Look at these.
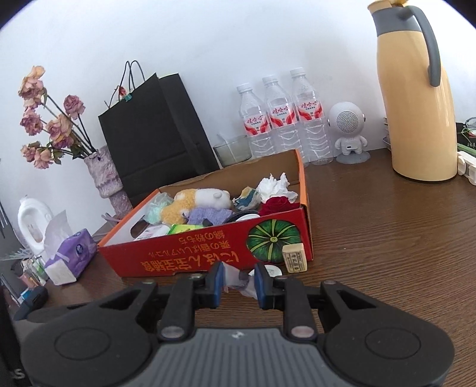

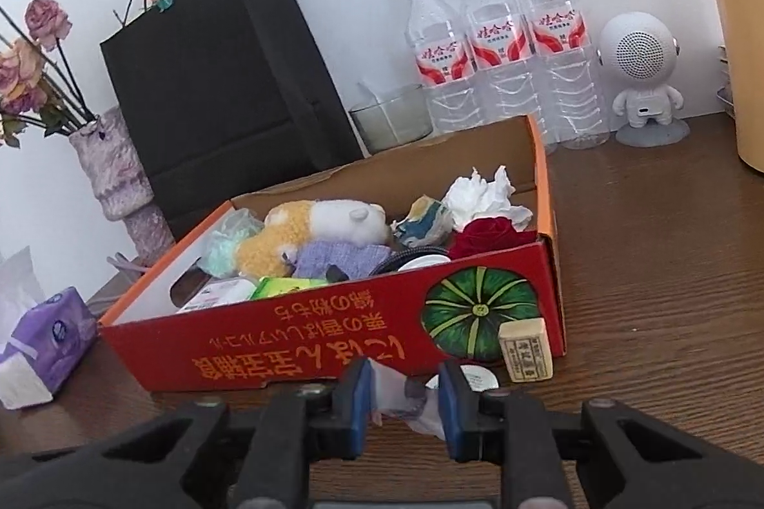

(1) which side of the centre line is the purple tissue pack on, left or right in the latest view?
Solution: left
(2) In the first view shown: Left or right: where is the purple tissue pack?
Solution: left
